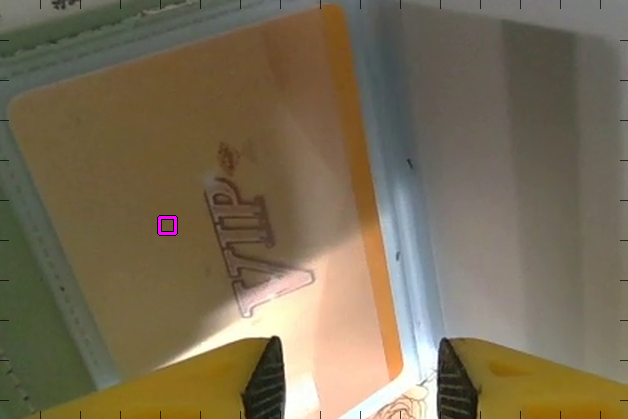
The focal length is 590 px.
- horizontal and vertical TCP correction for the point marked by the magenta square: 3 cm to the left, 2 cm up
